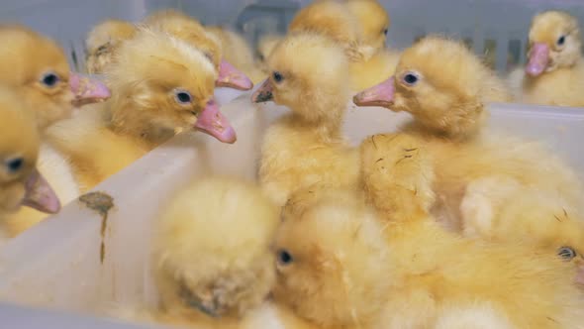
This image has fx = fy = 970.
### camera to the fluffy yellow chick at (144, 107) distance pls
around 42.9 cm

